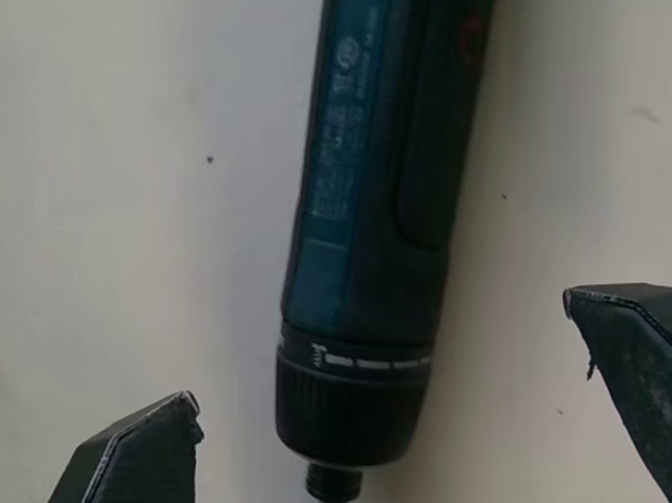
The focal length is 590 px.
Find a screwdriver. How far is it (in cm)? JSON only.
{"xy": [401, 44], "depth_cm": 11.4}
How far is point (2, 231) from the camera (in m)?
0.189
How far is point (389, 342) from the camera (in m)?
0.129
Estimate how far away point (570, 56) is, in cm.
12.6
